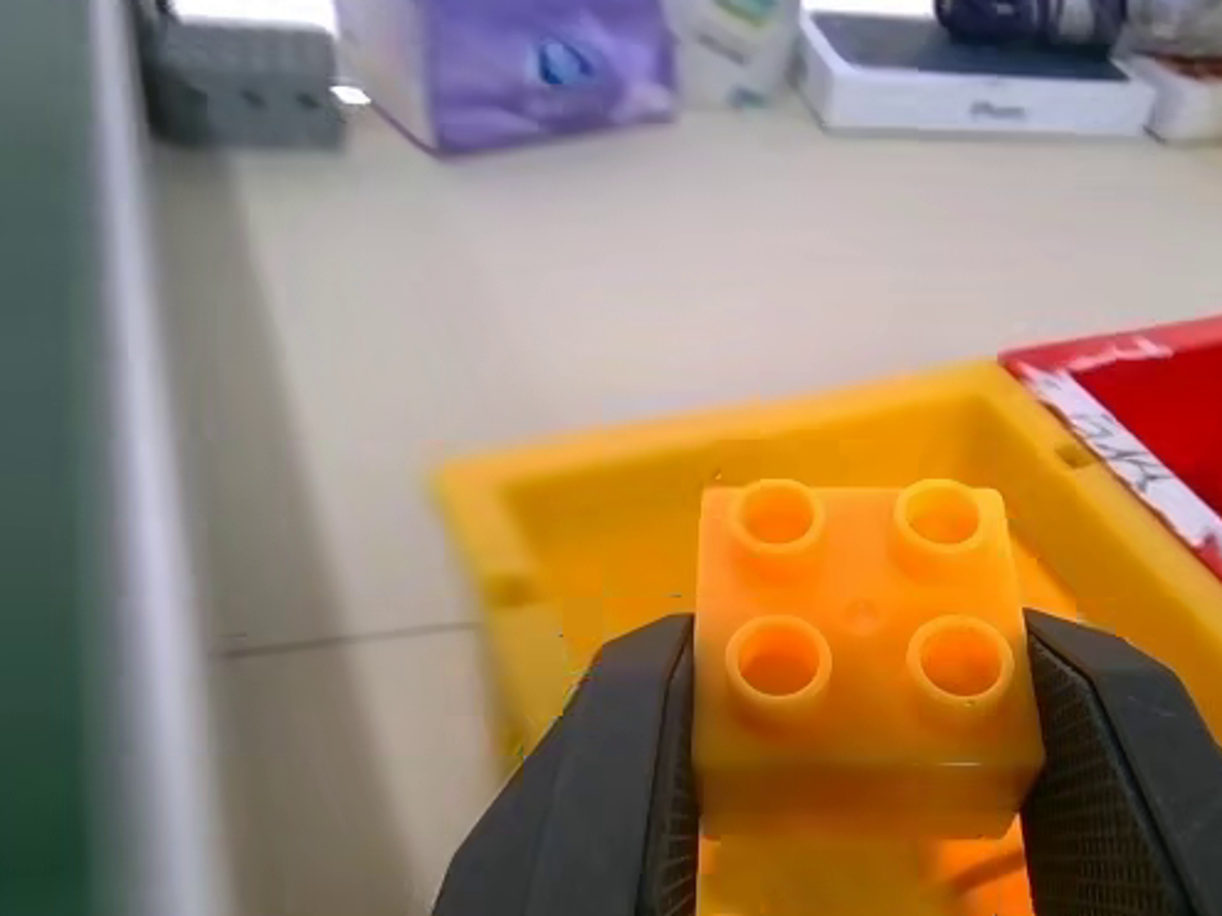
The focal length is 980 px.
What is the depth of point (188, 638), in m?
0.14
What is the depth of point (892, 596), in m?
0.10
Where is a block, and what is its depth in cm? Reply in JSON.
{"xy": [862, 675], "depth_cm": 9.1}
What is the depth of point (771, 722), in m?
0.09
